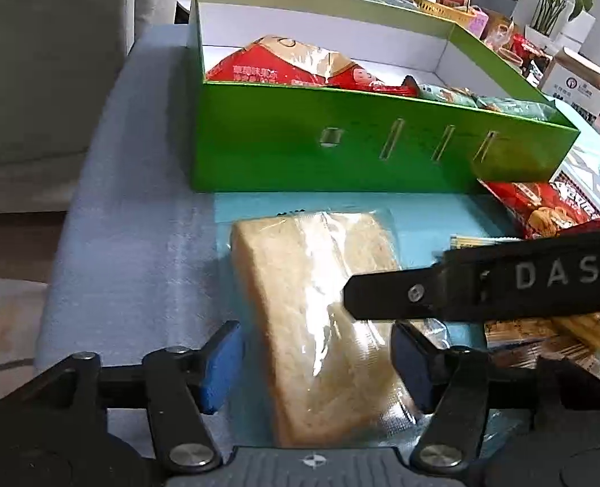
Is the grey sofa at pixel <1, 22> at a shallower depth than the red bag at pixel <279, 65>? No.
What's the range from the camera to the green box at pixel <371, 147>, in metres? 0.239m.
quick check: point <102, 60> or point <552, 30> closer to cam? Point <102, 60>.
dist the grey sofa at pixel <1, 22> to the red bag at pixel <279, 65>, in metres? 0.332m.
